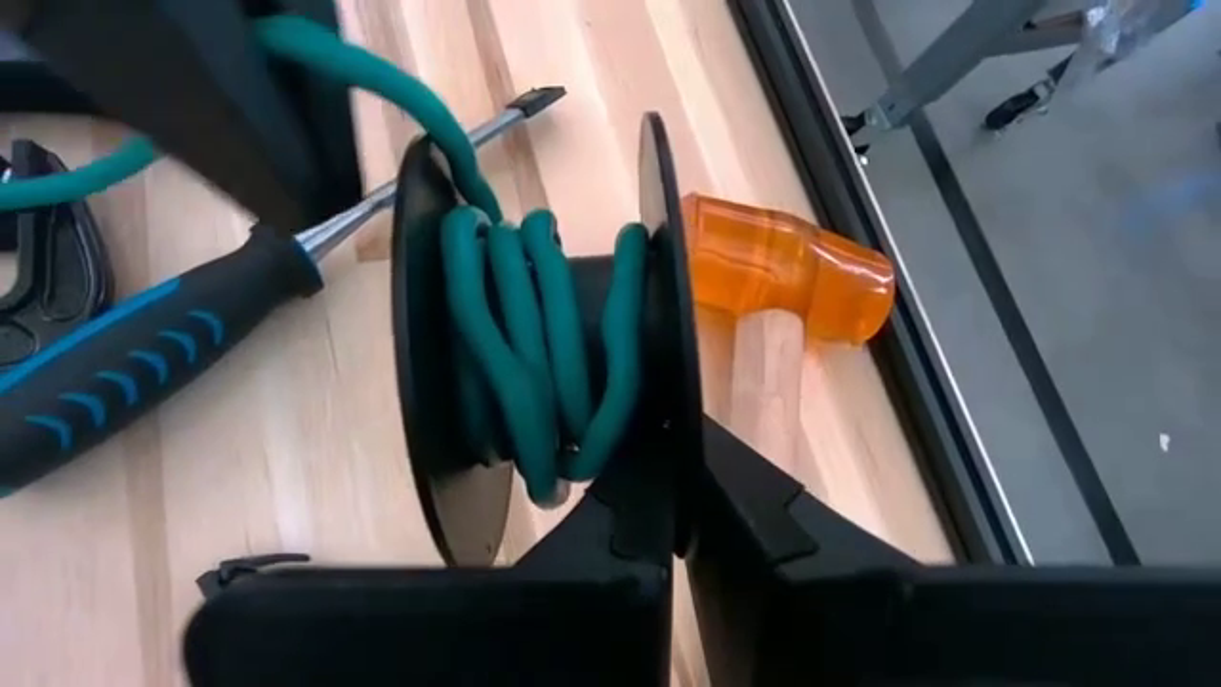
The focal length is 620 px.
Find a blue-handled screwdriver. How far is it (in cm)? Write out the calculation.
Location: (100, 378)
Edge pixels: (162, 282), (212, 363)
Apparent span = √((212 - 162)² + (363 - 282)²) = 95 px
True span ≈ 3.1 cm
Distance = focal length · true span / apparent span = 620 · 3.1 / 95 = 20.2 cm
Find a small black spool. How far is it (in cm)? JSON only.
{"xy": [464, 476], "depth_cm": 9.7}
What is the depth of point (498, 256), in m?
0.100
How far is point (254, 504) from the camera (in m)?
0.219
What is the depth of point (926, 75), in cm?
116.7
